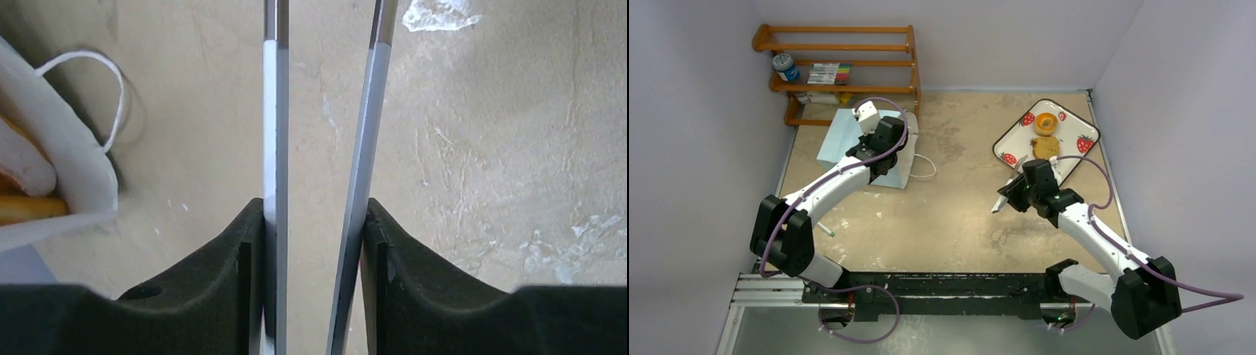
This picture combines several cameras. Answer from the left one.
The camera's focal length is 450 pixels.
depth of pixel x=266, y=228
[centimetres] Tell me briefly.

From the viewpoint of this photo, pixel x=266, y=228 is 12.4 centimetres away.

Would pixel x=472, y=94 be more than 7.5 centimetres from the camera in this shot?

Yep

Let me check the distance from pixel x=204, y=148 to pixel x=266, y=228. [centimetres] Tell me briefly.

Taking depth into account, pixel x=204, y=148 and pixel x=266, y=228 are 21.0 centimetres apart.

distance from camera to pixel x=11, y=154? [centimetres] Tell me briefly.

In this image, the depth of pixel x=11, y=154 is roughly 43.7 centimetres.

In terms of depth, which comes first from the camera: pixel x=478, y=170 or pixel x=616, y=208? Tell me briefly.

Of pixel x=478, y=170 and pixel x=616, y=208, the camera is closer to pixel x=616, y=208.

